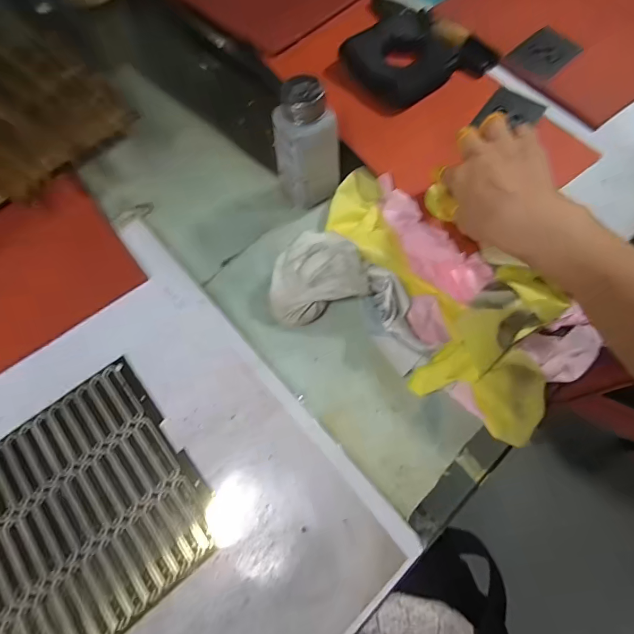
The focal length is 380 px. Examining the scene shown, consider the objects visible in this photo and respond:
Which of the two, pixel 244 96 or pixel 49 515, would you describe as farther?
pixel 244 96

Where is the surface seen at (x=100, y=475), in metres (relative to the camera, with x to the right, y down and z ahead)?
(-0.185, 0.136, 0.338)

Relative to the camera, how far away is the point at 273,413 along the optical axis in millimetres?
351

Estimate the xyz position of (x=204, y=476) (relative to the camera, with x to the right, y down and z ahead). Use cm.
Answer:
(-9.6, 13.6, 33.4)

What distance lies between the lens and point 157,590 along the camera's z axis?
0.306 metres

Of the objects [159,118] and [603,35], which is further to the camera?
[603,35]

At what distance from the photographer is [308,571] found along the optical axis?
304 millimetres

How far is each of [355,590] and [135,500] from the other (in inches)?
7.55

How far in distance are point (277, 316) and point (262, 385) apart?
0.068 m

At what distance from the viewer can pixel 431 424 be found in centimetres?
35.2

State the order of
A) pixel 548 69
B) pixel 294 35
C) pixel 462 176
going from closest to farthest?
1. pixel 462 176
2. pixel 548 69
3. pixel 294 35

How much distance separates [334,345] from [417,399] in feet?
0.311

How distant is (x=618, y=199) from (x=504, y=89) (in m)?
0.187

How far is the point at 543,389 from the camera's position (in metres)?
0.345

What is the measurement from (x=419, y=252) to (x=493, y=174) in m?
0.117

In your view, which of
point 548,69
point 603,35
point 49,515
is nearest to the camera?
point 49,515

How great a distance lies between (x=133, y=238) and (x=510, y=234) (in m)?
0.373

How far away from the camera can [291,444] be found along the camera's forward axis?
0.341 meters

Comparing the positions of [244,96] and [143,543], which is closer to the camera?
[143,543]

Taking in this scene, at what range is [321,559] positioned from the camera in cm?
30.8

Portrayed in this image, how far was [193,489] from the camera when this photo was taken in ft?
1.089

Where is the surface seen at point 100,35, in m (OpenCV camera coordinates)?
(-0.374, -0.488, 0.659)

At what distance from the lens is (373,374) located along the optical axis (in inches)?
14.74
